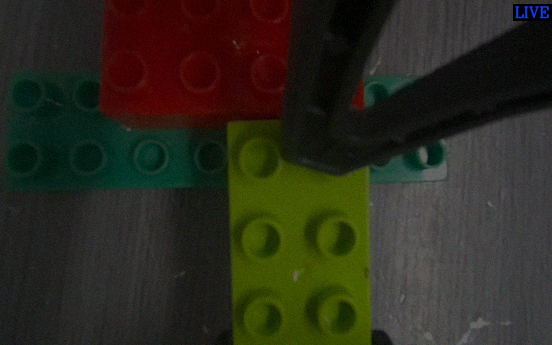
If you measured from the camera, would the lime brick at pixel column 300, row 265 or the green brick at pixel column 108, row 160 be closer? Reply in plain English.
That would be the lime brick.
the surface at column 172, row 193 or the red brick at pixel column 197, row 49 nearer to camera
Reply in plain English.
the red brick at pixel column 197, row 49
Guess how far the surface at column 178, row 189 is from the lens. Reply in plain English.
Somewhere near 120 millimeters.
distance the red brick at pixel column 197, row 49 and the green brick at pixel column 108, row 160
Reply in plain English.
Just about 40 millimeters.
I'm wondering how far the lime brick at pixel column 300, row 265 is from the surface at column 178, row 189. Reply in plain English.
About 55 millimeters, straight-line.
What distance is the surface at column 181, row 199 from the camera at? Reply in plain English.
About 120 millimeters.
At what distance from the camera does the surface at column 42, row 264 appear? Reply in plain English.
118 millimeters, roughly.
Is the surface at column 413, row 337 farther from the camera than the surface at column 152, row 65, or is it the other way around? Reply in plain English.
The surface at column 413, row 337 is the farther one.
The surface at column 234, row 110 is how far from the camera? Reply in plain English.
It's about 90 millimeters away.
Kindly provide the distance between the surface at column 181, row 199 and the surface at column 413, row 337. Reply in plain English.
Estimated: 90 millimeters.
